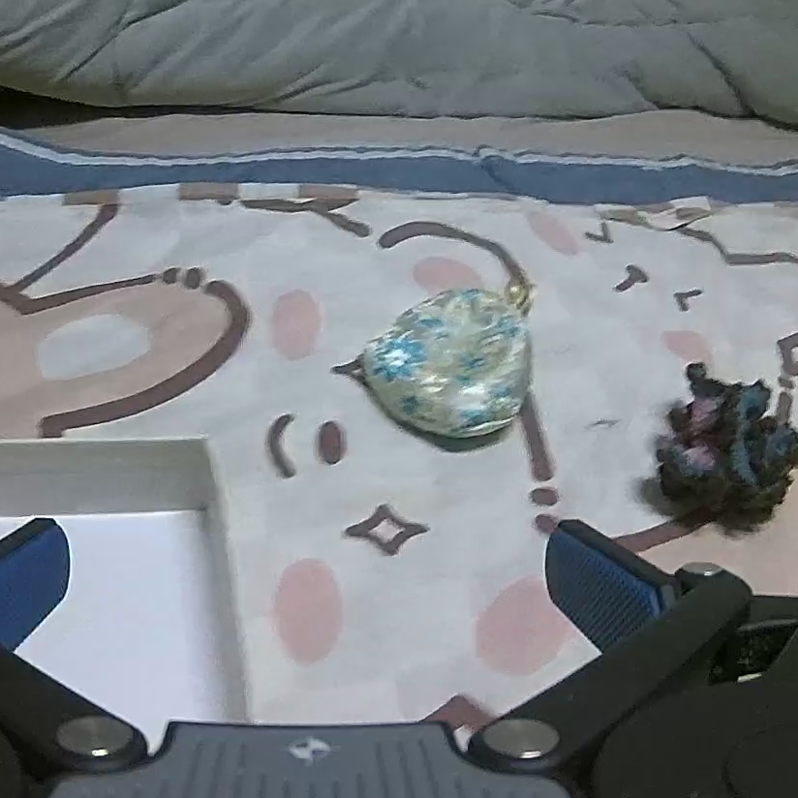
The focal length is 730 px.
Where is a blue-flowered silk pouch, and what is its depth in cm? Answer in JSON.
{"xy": [451, 365], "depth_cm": 35.6}
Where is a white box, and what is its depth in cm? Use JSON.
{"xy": [144, 627], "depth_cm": 27.5}
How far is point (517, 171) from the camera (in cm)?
54.9
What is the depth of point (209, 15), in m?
0.568
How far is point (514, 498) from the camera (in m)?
0.329
